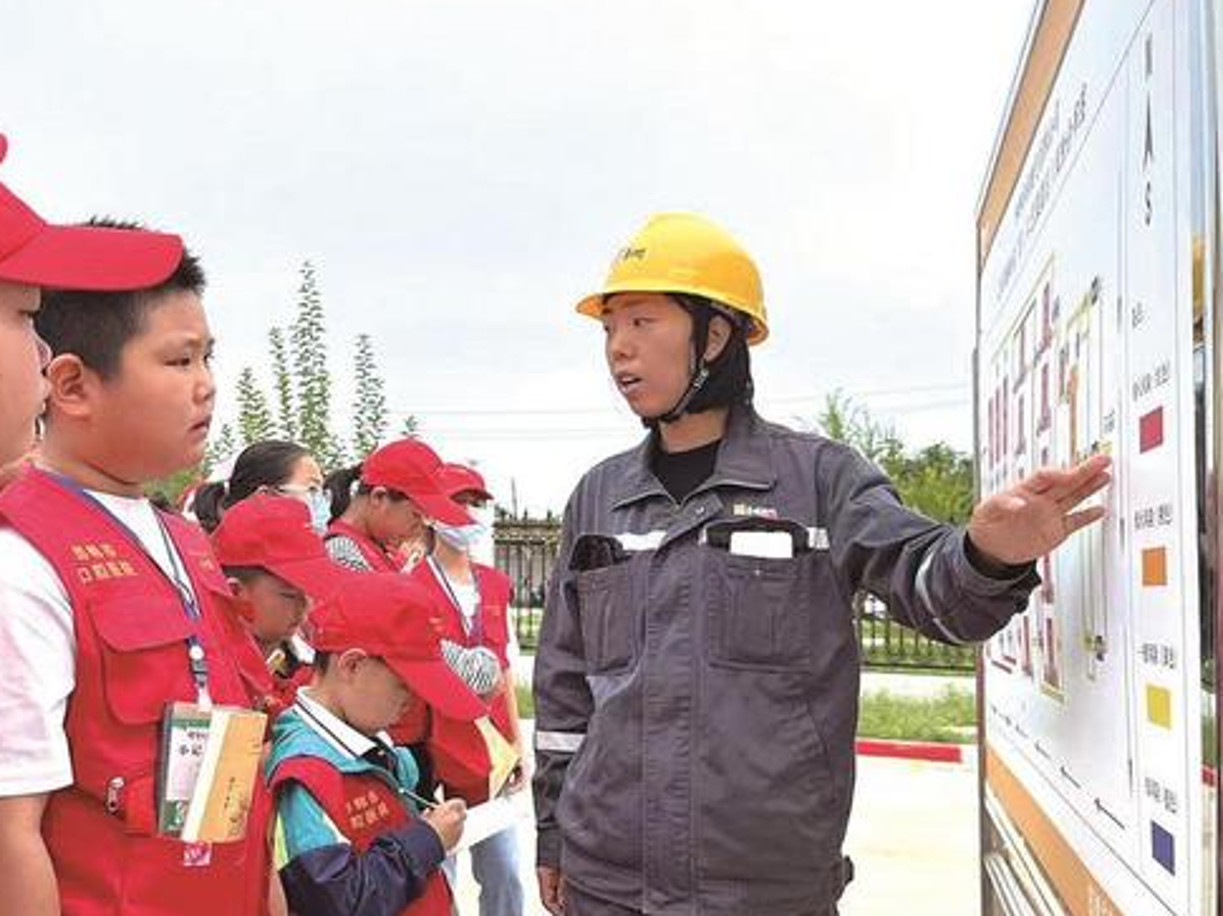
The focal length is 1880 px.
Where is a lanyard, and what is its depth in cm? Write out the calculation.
Position in the image: (167, 574)
Edge pixels: (54, 473), (210, 702)
Apparent size = sqrt((210 - 54)^2 + (702 - 473)^2) = 277 px
Real size ≈ 24.0 cm
Distance = focal length * real size / apparent size = 1880 * 24.0 / 277 = 162.9 cm
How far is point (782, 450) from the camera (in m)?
1.948
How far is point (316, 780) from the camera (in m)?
1.872
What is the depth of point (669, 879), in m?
1.849
